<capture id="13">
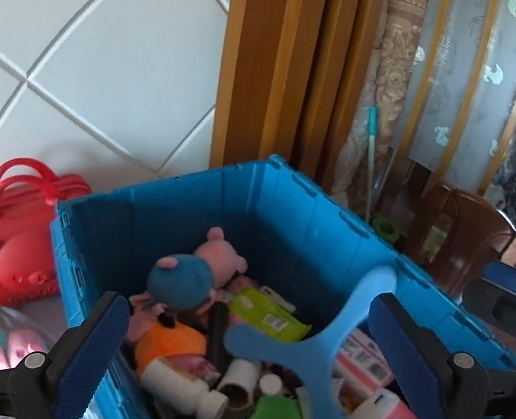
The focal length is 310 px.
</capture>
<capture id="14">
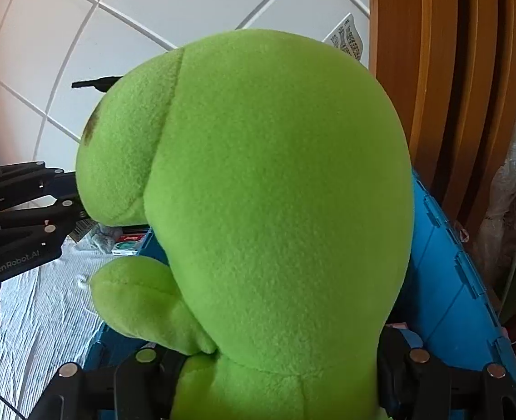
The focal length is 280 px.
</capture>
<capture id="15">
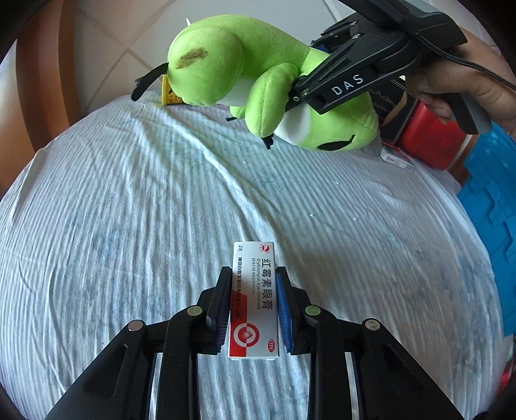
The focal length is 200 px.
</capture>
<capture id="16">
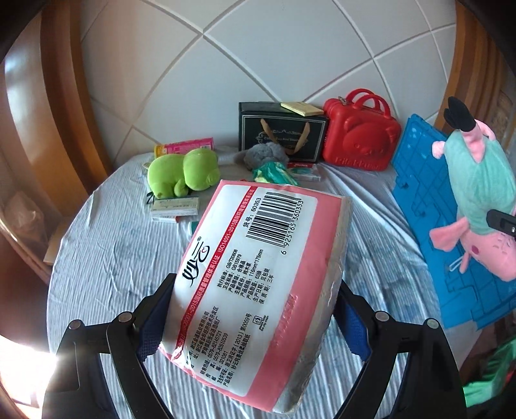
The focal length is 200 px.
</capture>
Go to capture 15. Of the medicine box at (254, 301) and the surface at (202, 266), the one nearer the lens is the medicine box at (254, 301).
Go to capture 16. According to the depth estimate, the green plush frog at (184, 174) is 49.0 centimeters from the camera.
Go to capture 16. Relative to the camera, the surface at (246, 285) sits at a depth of 9.0 centimeters.
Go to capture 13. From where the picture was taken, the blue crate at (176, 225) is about 53.0 centimeters away.
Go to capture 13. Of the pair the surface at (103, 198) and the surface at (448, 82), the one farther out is the surface at (448, 82).
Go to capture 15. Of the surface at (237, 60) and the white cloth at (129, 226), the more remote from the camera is the white cloth at (129, 226).
